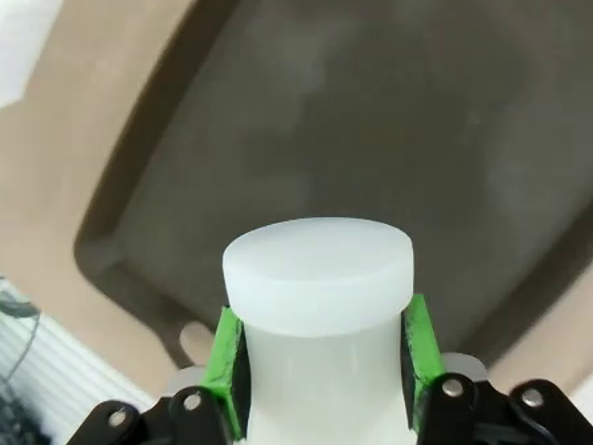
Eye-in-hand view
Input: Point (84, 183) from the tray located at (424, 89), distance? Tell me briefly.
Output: Straight line: 9.8 inches.
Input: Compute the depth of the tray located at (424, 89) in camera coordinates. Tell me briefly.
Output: That's 10.6 inches.
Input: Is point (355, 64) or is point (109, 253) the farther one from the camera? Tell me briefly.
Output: Point (109, 253) is further.
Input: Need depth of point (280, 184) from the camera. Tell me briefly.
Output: Roughly 12.1 inches.
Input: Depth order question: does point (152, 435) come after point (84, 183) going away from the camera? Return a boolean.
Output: False
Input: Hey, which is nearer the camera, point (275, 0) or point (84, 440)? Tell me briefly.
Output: Point (84, 440) is in front.
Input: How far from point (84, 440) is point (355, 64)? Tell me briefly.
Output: I get 9.6 inches.
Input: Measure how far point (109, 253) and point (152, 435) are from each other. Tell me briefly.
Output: Straight line: 10.7 inches.
